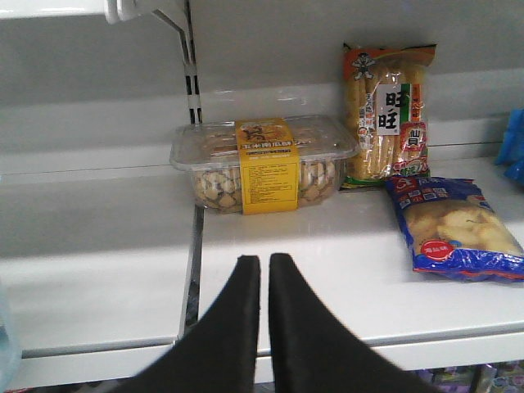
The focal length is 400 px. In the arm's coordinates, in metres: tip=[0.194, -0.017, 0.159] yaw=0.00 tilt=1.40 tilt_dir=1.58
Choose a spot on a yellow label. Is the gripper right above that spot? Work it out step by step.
Yellow label: pixel (270, 161)
Where the gripper would land: (261, 284)
Offset right in the image: about 0.007 m
Offset up in the image: about 0.344 m
Image right, in the arm's axes = (cos(yaw), sin(yaw)) = (cos(0.00), sin(0.00)) = (1.000, 0.000)
Image up, in the arm's axes = (-sin(yaw), cos(yaw)) = (0.000, 1.000)
Move = offset right * image right + offset up * image up = 0.007 * (1.000, 0.000) + 0.344 * (0.000, 1.000) = (0.007, 0.344) m
Goal = tip + move = (0.194, -0.017) + (0.007, 0.344) = (0.201, 0.327) m
Distance to move = sqrt(0.007^2 + 0.344^2) = 0.344 m
Lined up (within 0.02 m)? 0.344 >= 0.02, so no
